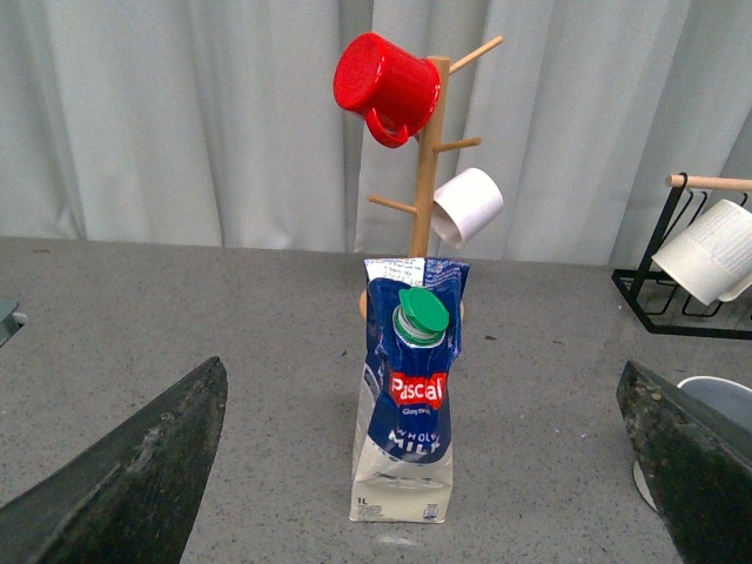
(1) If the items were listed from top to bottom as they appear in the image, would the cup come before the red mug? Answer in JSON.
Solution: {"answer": "no"}
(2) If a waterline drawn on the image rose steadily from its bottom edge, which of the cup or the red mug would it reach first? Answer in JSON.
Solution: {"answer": "the cup"}
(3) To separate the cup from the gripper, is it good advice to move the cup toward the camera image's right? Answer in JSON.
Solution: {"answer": "yes"}
